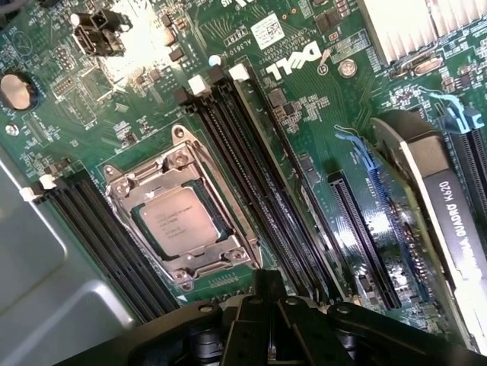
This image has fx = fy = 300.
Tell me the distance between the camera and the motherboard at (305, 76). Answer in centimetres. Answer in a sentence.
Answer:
The depth is 14.7 centimetres.
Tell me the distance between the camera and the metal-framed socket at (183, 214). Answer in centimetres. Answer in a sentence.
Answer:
The depth is 18.1 centimetres.
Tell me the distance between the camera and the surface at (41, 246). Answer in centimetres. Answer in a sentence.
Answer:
The depth is 20.0 centimetres.
